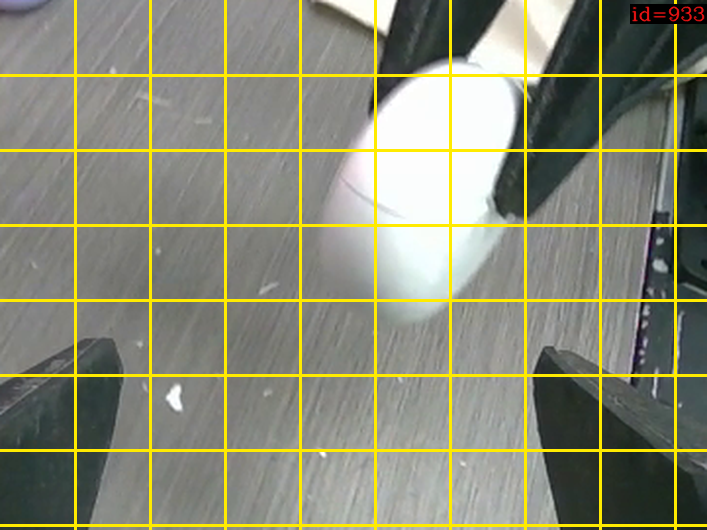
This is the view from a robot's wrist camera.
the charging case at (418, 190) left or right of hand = Right
